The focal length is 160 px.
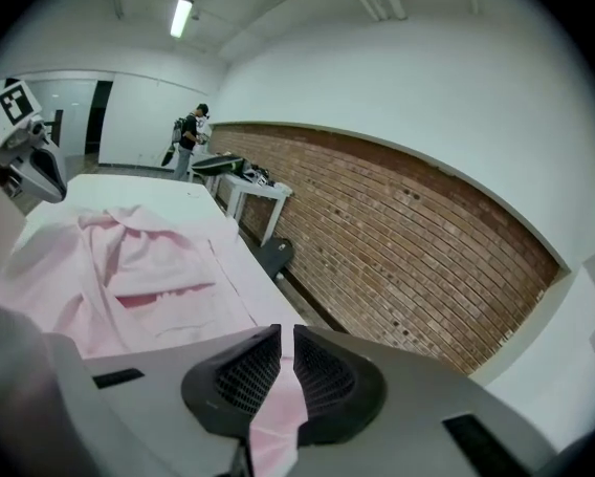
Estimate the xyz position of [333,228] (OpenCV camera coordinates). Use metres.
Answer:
(0.289, -0.085, 1.260)

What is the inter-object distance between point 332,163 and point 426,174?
2.325 ft

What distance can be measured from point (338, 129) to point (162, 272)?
4.431ft

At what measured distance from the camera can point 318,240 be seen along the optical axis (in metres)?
1.348

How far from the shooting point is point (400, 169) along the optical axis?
0.926 m

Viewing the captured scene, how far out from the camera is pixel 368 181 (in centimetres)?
107.4

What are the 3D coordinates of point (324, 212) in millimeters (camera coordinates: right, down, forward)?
(223, -218, 1314)

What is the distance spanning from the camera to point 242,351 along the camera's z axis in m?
0.064

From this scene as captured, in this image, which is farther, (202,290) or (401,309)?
(401,309)

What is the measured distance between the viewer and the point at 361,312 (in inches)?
42.76

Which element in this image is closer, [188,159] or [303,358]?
[303,358]

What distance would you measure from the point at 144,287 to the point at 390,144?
1273 millimetres

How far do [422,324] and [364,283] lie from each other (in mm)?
492

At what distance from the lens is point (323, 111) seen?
44.80 inches

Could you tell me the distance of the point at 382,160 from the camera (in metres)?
0.998

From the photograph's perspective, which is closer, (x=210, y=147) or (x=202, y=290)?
(x=202, y=290)

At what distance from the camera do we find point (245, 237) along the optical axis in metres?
2.014

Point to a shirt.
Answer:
(137, 274)
